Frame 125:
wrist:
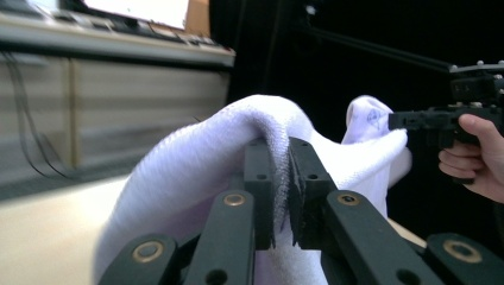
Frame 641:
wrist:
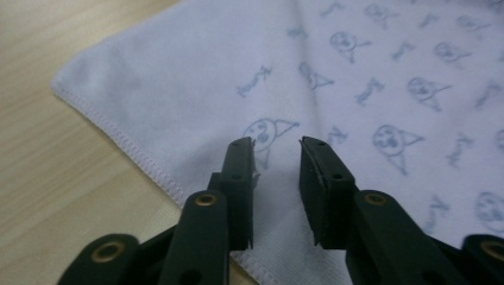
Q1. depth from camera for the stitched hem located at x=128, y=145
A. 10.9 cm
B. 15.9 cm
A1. A. 10.9 cm

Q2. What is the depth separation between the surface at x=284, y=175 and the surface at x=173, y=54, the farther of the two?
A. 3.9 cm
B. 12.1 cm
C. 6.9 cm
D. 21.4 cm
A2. A. 3.9 cm

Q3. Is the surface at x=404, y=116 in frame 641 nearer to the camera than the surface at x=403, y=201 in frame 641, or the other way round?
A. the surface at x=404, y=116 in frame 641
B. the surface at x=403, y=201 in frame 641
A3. B. the surface at x=403, y=201 in frame 641

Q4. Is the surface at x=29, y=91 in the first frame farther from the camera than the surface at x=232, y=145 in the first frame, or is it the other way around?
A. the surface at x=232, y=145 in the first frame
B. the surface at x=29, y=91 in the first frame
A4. B. the surface at x=29, y=91 in the first frame

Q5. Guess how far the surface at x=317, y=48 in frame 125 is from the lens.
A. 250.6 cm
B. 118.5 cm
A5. B. 118.5 cm

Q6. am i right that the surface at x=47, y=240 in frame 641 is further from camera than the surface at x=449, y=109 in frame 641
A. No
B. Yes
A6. A. No

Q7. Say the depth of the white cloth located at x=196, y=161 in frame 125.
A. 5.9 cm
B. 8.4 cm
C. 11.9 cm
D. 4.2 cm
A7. C. 11.9 cm

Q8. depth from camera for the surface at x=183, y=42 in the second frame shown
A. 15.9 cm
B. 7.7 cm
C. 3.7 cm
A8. A. 15.9 cm

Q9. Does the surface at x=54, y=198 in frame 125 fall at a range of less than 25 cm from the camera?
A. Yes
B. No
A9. B. No

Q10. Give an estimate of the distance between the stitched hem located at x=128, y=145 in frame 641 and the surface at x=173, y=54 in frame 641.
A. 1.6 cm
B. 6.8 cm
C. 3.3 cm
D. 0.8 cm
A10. B. 6.8 cm

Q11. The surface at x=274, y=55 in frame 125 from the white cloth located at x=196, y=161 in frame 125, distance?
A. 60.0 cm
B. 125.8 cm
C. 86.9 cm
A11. B. 125.8 cm

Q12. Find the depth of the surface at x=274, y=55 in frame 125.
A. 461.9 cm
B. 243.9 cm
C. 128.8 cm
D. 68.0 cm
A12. C. 128.8 cm

